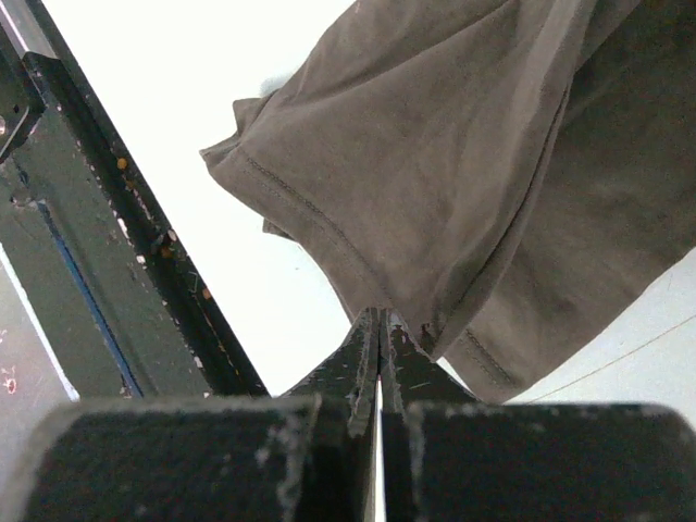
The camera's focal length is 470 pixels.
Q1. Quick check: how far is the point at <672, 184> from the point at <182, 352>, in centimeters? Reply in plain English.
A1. The straight-line distance between the point at <672, 184> and the point at <182, 352> is 27.4 centimetres.

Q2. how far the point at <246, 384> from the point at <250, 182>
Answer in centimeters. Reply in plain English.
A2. As the crow flies, the point at <246, 384> to the point at <250, 182> is 12.4 centimetres.

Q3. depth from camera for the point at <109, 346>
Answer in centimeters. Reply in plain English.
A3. The distance from the camera to the point at <109, 346> is 32.5 centimetres.

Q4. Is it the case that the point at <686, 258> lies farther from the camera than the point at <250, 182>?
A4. nope

